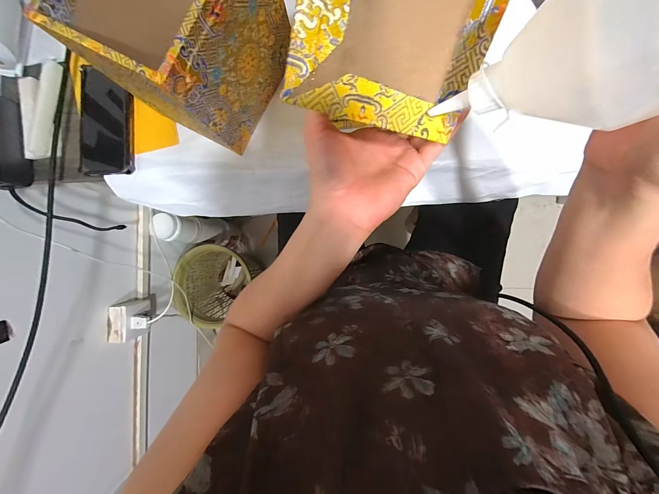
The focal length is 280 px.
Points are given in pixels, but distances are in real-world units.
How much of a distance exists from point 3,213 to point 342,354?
56.4 centimetres

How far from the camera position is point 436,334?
0.235 m

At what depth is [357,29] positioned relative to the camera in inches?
6.05

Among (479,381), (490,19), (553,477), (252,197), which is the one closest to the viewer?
(553,477)

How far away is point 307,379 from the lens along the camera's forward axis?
206 mm

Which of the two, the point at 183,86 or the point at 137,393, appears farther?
the point at 137,393

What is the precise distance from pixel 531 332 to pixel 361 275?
25.5cm

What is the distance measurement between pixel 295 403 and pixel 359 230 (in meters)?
0.134

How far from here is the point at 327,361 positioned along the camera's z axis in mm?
216

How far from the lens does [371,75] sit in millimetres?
168

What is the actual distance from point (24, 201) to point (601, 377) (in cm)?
74.9

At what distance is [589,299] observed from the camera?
0.889 ft

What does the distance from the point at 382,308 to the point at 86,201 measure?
69.4 centimetres

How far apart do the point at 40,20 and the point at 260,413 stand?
0.371m

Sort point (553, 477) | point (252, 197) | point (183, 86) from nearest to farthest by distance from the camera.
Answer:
point (553, 477) → point (183, 86) → point (252, 197)

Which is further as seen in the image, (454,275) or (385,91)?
(454,275)

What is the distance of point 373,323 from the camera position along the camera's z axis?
0.251m

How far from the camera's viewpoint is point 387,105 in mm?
179

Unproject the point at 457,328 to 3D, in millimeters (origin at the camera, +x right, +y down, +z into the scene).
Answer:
(112, 72, 248)

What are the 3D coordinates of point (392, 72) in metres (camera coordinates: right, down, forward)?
(0.038, -0.106, 0.171)

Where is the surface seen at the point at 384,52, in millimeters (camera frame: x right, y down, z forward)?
(32, -114, 163)

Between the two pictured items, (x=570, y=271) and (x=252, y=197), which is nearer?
(x=570, y=271)

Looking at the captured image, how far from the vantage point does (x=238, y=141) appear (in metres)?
0.393
